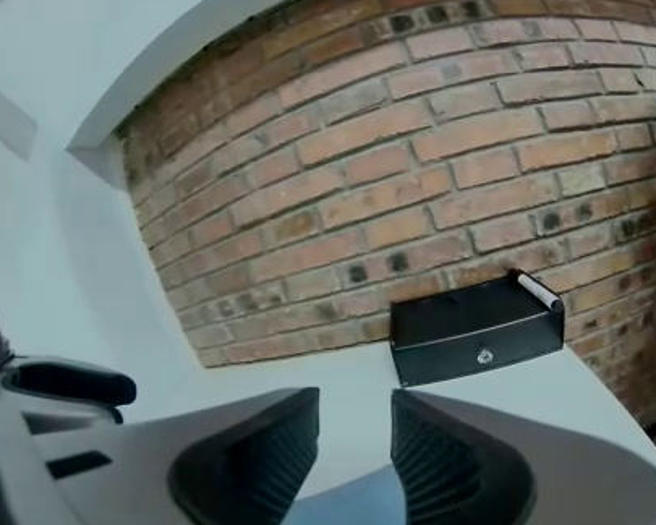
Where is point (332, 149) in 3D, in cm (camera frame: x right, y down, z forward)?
(0.6, -19.8, 41.2)

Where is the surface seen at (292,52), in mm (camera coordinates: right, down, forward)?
(-76, -394, 386)

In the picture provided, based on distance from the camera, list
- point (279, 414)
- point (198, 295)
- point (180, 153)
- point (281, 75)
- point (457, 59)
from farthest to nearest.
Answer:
1. point (198, 295)
2. point (180, 153)
3. point (281, 75)
4. point (457, 59)
5. point (279, 414)

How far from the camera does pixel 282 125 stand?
1.394 ft

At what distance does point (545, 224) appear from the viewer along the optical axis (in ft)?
1.098

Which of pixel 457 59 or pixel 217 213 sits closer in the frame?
pixel 457 59

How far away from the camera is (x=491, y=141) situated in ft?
1.101

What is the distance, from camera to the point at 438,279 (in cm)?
41.2

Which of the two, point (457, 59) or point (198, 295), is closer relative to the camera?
point (457, 59)

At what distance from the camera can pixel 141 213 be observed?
566 millimetres

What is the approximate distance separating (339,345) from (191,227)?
0.421 m

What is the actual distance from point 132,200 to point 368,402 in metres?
0.735

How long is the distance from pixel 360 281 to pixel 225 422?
1.310ft

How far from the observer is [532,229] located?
344 mm

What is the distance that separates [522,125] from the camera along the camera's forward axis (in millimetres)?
312

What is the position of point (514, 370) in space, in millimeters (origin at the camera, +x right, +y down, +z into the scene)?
(248, 144, 256)

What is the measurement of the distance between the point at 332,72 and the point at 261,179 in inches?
9.27

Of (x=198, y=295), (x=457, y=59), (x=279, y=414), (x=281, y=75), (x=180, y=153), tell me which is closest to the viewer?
(x=279, y=414)

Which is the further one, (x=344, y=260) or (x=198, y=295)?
(x=198, y=295)

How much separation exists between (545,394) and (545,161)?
37.4 cm

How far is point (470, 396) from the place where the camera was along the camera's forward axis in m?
0.253

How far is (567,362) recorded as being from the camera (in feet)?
0.714

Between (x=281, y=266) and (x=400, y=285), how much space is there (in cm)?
23.7
